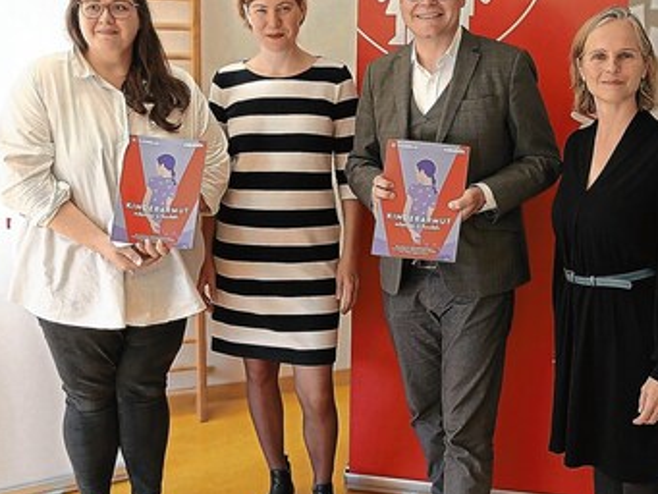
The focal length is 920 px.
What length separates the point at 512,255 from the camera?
2.52 metres

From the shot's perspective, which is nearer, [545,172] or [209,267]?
[545,172]

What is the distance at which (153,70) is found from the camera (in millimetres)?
2559

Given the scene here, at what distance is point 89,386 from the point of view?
2695mm

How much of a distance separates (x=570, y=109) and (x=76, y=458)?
1831 millimetres

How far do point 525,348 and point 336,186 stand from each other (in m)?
0.82

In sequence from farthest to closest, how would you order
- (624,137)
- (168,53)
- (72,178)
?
(168,53) > (72,178) > (624,137)

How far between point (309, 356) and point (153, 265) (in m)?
0.56

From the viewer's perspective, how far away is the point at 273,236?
2.74m

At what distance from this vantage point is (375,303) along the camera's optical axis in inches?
121

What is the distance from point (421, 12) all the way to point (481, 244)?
64cm

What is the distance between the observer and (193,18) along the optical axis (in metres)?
3.67

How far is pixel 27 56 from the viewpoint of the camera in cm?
304

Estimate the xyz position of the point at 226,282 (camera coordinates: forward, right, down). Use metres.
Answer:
(2.84, -0.31, 0.11)

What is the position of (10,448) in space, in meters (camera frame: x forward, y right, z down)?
(3.28, -1.08, 0.69)

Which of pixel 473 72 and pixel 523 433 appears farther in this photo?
pixel 523 433

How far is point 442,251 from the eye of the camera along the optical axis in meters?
2.34

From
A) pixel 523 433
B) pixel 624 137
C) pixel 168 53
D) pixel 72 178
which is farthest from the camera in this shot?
pixel 168 53

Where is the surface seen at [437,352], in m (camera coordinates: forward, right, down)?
(2.64, 0.31, 0.30)

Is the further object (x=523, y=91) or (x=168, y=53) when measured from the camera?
(x=168, y=53)

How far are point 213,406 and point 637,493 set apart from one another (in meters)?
2.33

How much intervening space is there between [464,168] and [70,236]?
1051 millimetres

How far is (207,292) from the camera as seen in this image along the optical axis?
2.90m
